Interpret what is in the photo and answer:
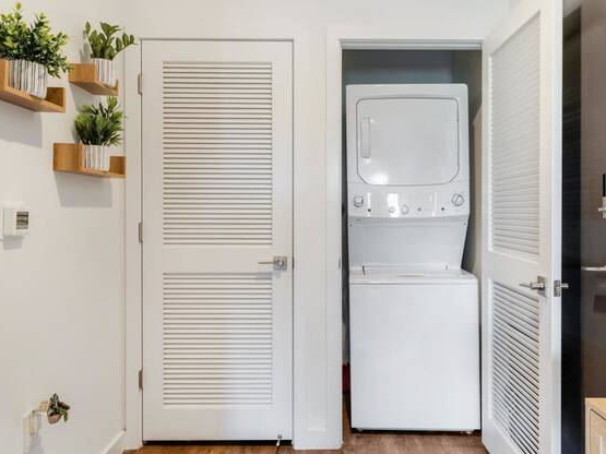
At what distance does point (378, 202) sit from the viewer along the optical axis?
2627mm

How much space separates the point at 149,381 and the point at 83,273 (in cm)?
75

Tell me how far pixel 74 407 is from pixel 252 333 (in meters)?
0.84

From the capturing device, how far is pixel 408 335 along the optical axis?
2451 mm

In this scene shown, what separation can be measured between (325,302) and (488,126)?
3.84 ft

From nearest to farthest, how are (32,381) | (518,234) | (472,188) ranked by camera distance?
(32,381), (518,234), (472,188)

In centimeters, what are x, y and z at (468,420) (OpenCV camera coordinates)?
(87, 102, 244)

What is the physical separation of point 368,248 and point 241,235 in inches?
32.4

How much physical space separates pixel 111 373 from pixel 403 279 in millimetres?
1515

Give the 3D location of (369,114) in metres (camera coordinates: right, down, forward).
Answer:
(0.38, -0.64, 2.65)

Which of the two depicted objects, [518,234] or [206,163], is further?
[206,163]

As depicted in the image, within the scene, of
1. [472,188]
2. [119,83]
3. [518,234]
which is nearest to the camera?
[518,234]

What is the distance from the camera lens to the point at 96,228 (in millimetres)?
2043

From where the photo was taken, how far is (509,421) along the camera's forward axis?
6.72ft

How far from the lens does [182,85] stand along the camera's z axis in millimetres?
2352

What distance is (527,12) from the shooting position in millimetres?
1812

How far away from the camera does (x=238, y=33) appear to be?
2.32 m

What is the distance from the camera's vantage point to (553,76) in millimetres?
1644

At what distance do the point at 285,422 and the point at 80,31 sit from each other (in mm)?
2015

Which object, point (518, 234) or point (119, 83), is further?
point (119, 83)

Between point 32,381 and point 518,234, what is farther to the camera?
point 518,234

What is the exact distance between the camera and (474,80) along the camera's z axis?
9.37 ft

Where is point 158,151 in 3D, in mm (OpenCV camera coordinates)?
(-724, -381, 2355)
